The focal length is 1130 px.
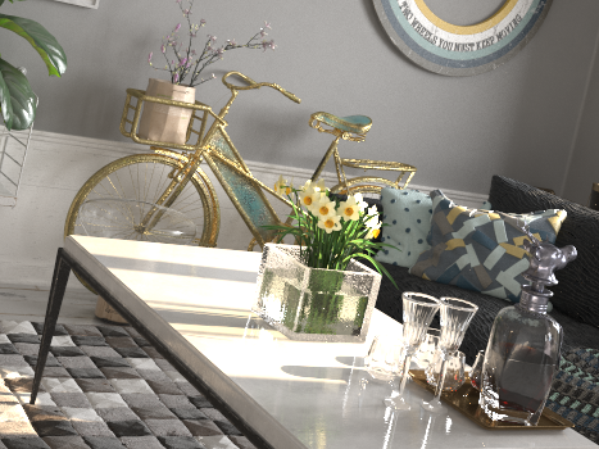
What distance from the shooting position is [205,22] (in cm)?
444

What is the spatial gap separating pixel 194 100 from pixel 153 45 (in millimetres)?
311

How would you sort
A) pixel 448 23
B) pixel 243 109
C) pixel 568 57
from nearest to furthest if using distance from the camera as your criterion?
pixel 243 109 → pixel 448 23 → pixel 568 57

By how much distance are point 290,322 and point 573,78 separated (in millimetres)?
3405

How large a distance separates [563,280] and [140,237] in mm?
1510

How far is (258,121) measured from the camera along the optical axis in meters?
4.86

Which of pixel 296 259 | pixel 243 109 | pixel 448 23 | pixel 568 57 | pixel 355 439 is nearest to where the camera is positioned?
pixel 355 439

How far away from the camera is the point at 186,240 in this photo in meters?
4.20

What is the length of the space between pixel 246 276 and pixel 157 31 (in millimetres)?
1678

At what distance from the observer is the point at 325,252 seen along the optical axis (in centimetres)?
273

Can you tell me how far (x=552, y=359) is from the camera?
2.38 metres

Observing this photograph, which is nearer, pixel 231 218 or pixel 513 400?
pixel 513 400

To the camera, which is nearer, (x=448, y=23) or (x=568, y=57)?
(x=448, y=23)

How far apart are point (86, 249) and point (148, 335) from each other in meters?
0.55

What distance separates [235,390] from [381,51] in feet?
9.86

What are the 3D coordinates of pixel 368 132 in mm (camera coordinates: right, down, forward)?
(312, -414, 5138)

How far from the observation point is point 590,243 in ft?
13.2

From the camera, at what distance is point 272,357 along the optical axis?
2531 millimetres

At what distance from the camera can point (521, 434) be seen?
7.76ft

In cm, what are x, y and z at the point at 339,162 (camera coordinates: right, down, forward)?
(17, -26, 485)

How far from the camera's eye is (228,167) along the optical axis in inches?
183

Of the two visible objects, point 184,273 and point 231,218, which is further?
point 231,218

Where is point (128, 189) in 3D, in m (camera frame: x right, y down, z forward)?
(-0.68, -0.15, 4.68)
